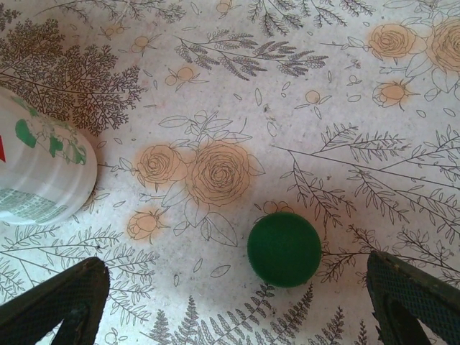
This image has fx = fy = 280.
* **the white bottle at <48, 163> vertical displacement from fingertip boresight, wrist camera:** 1.2 cm up
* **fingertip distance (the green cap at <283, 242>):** 5.6 cm
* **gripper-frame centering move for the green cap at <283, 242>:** 2.5 cm right, 2.5 cm down
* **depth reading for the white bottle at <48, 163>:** 14.5 cm
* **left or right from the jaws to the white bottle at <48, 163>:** left
